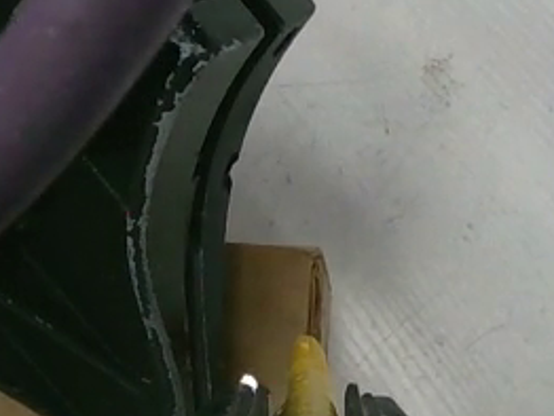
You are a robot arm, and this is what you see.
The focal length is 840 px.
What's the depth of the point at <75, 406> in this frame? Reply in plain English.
The camera sees the point at <75, 406> at a depth of 17.1 cm.

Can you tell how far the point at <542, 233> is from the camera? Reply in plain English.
The estimated depth of the point at <542, 233> from the camera is 26.6 cm.

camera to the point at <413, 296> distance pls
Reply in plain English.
In camera coordinates, the point at <413, 296> has a depth of 26.8 cm.

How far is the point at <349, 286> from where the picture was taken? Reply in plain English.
The point at <349, 286> is at a depth of 26.9 cm.

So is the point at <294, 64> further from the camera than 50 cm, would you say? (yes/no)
no

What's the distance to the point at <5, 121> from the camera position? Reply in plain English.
The z-distance from the camera to the point at <5, 121> is 6.5 cm.

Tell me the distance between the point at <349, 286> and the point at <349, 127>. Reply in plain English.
The segment joining the point at <349, 286> and the point at <349, 127> has a length of 5.2 cm.

